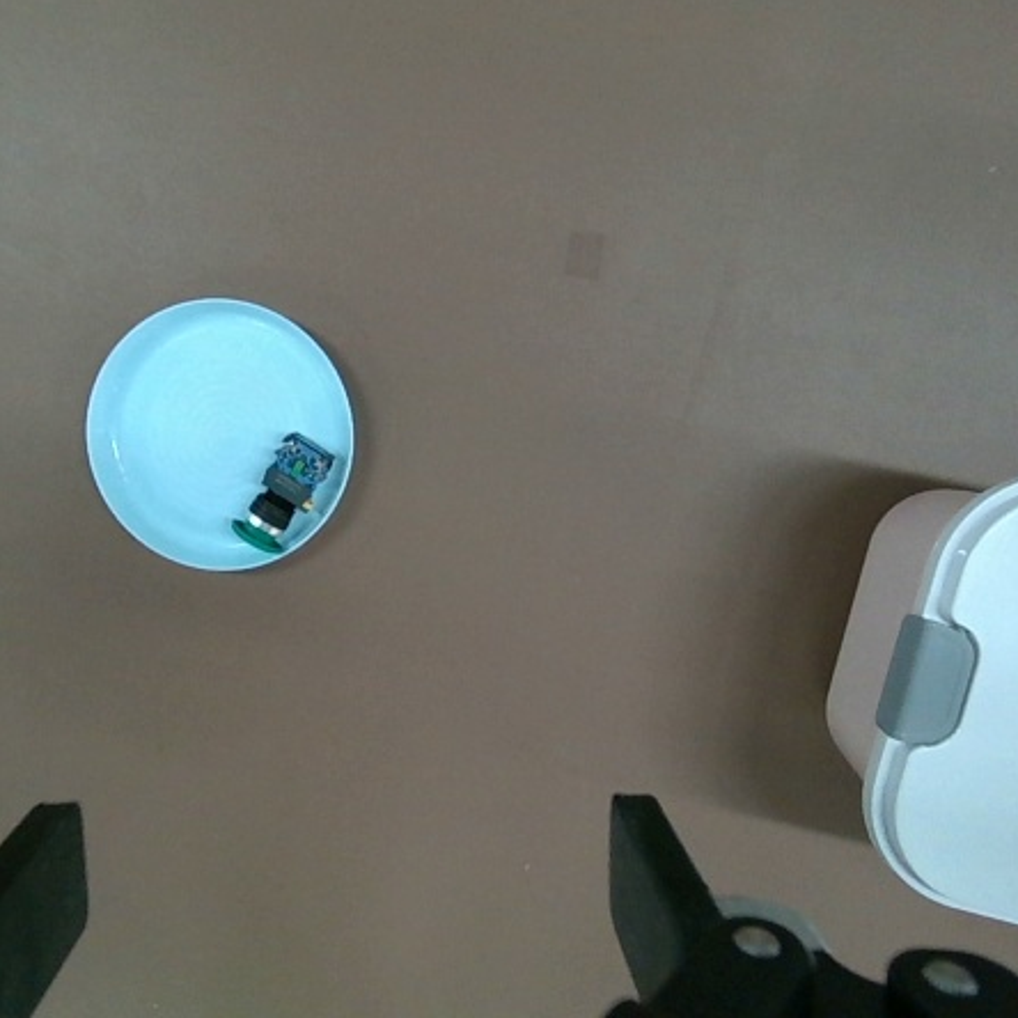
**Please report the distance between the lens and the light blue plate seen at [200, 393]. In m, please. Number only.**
0.615

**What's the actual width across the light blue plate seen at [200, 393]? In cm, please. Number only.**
18.2

